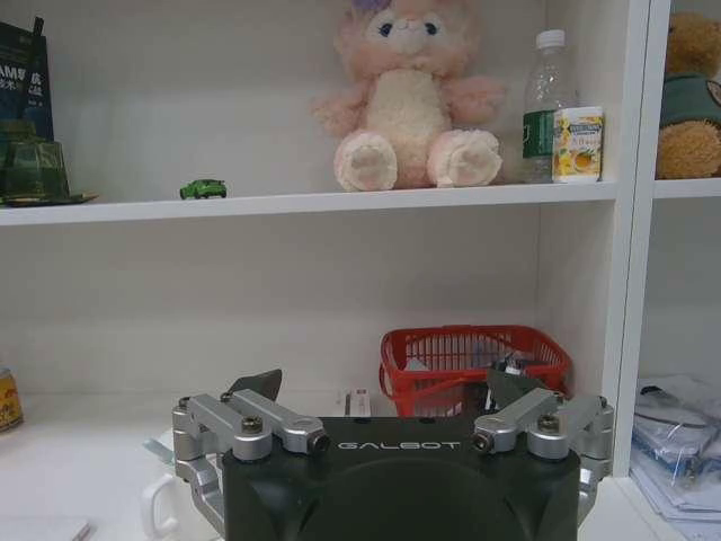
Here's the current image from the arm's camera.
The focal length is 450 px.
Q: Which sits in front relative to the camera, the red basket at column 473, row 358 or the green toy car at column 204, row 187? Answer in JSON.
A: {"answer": "green toy car"}
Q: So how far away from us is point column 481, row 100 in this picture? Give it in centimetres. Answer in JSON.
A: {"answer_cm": 55.9}
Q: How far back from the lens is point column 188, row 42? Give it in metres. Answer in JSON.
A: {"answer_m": 0.680}
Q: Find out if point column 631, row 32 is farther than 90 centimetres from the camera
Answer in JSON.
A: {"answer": false}
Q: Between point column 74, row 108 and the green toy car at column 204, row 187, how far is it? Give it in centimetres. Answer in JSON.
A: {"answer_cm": 35.4}
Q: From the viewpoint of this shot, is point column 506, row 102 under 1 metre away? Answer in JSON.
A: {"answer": true}
